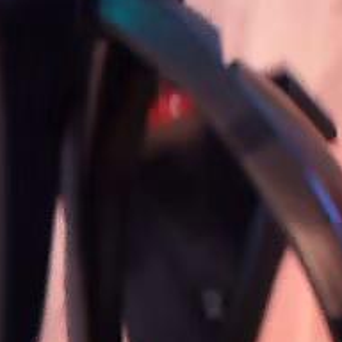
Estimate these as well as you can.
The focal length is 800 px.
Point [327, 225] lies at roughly 9.2 cm from the camera.
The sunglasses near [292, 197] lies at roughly 9.3 cm from the camera.
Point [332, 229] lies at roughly 9.2 cm from the camera.
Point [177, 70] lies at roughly 9.8 cm from the camera.
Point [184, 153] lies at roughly 15.8 cm from the camera.
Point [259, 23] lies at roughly 41.5 cm from the camera.
